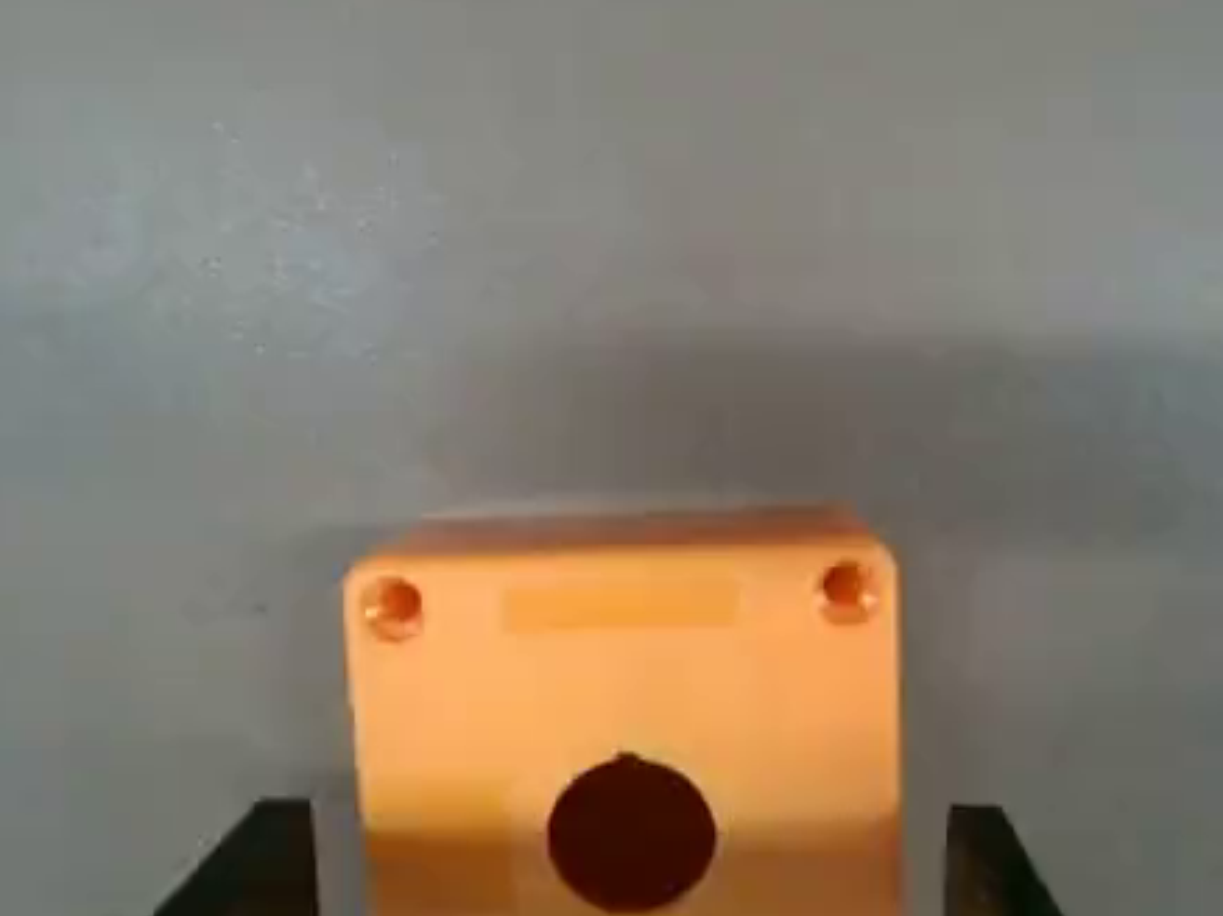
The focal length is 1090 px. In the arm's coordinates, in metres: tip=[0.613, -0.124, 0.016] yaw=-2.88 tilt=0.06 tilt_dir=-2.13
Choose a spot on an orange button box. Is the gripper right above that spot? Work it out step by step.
Orange button box: at (626, 707)
Going straight down, the gripper lands at: (637, 821)
Gap right in the image ≈ -0.002 m
Gap up in the image ≈ 0.021 m
Image right, in the arm's axes = (cos(yaw), sin(yaw)) = (cos(-2.88), sin(-2.88)) = (-0.966, -0.259)
Image up, in the arm's axes = (-sin(yaw), cos(yaw)) = (0.259, -0.966)
Move = gap right * image right + gap up * image up = -0.002 * (-0.966, -0.259) + 0.021 * (0.259, -0.966) = (0.007, -0.020) m
Goal = tip + move = (0.613, -0.124) + (0.007, -0.020) = (0.620, -0.144) m
Length of the move = sqrt(0.007^2 + (-0.020)^2) = 0.021 m
Lined up (within 0.02 m)? 0.021 >= 0.02, so no
